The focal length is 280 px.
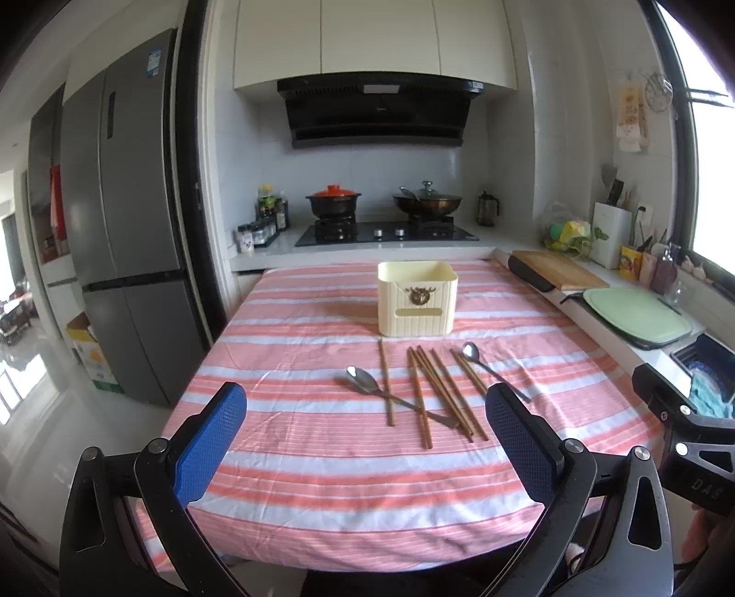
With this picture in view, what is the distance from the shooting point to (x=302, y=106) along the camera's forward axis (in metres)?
1.040

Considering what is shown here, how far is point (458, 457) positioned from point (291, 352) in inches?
14.35

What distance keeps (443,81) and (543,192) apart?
63.2 centimetres

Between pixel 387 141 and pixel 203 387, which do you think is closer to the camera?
pixel 203 387

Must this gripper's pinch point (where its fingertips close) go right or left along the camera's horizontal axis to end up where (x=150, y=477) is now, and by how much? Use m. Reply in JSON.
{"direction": "left", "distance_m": 0.059}

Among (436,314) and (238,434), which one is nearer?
(238,434)

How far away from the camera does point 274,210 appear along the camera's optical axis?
4.304ft

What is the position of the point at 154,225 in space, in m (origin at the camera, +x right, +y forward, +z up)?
(-0.797, 0.826, 0.296)

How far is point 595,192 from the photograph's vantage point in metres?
0.796

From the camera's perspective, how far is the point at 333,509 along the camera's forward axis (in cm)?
25.5

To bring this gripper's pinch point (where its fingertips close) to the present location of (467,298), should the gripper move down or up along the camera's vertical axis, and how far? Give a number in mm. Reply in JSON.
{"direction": "up", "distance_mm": 48}

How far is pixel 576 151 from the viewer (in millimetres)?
806

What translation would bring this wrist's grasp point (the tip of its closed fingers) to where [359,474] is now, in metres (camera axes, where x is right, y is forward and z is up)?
(-0.006, 0.169, -0.172)

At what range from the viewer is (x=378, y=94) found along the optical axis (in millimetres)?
1024

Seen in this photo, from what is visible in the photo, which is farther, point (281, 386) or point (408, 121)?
point (408, 121)

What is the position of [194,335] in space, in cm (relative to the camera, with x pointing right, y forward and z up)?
(-71.5, 102.7, -13.2)

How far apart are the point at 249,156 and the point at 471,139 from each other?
1162mm

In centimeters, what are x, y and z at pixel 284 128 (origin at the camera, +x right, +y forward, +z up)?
(-42.7, 124.3, 92.1)

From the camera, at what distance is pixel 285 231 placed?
1356mm

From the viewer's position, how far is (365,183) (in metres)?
1.401

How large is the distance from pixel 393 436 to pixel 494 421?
0.936 feet

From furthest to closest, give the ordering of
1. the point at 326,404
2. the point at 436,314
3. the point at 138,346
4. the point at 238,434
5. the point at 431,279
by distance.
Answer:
the point at 138,346 → the point at 431,279 → the point at 436,314 → the point at 326,404 → the point at 238,434

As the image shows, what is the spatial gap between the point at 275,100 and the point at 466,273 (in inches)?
49.56

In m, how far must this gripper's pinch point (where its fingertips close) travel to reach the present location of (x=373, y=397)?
0.317

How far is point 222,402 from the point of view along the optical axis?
0.093m

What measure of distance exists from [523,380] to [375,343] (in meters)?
0.294

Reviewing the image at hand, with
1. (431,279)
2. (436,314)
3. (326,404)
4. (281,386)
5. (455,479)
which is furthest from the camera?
(431,279)
